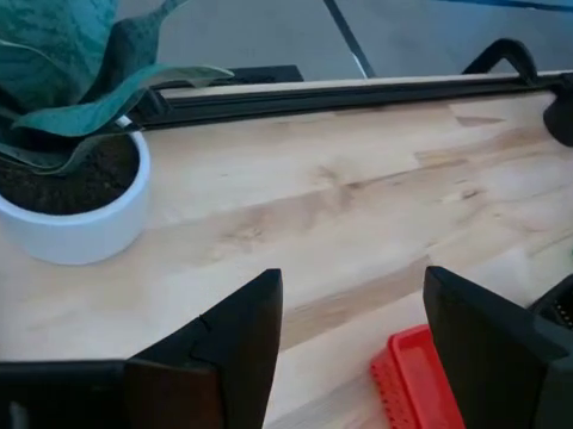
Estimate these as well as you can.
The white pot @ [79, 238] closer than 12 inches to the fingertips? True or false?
true

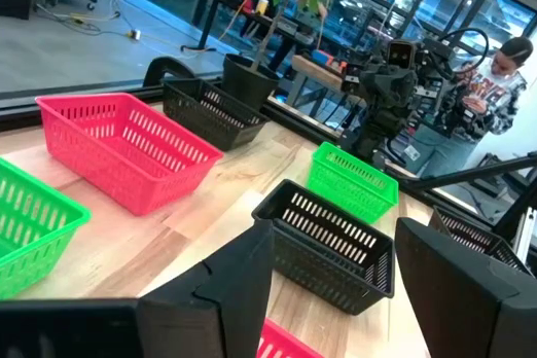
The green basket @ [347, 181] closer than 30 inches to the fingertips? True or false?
true

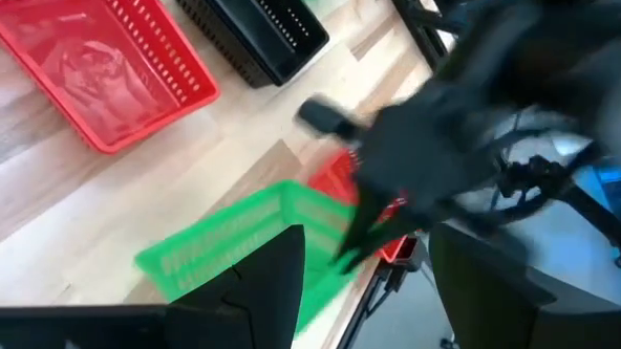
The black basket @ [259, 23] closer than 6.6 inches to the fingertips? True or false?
false

